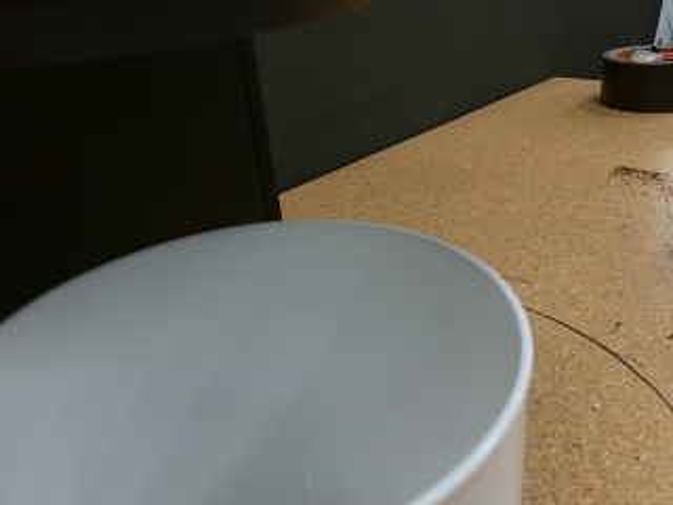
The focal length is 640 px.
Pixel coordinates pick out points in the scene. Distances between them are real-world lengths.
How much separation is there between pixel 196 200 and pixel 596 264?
11.51 inches

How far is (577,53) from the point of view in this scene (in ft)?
2.69

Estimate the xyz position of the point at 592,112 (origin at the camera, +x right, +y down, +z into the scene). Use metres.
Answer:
(0.253, -0.144, 0.670)

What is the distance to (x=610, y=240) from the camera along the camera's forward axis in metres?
0.42

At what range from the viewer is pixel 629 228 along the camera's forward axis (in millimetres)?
430

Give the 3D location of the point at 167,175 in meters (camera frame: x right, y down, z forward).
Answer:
(-0.046, -0.019, 0.164)

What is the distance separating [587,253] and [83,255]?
0.33 m

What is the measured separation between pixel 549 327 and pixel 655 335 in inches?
1.95

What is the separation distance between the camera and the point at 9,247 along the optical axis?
14.0 cm

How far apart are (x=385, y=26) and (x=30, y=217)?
1.563 ft

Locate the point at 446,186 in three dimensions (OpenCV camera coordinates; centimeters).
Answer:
(8.2, -5.4, 52.8)

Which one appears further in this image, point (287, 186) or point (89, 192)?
point (287, 186)

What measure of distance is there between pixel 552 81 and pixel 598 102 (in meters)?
0.11

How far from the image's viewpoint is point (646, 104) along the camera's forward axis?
0.65m

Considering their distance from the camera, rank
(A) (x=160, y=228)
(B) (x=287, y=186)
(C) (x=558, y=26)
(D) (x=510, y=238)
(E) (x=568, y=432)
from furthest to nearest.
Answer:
(C) (x=558, y=26)
(B) (x=287, y=186)
(D) (x=510, y=238)
(E) (x=568, y=432)
(A) (x=160, y=228)

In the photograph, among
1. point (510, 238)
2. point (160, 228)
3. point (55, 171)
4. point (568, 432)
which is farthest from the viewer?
point (510, 238)

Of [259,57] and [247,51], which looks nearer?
[247,51]

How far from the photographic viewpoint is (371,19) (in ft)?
1.81

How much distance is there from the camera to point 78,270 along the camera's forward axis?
15.2 centimetres

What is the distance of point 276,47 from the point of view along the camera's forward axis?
0.49 meters

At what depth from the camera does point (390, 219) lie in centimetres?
48.0

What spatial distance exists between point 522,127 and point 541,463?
45.8 cm

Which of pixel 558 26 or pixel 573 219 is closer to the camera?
pixel 573 219
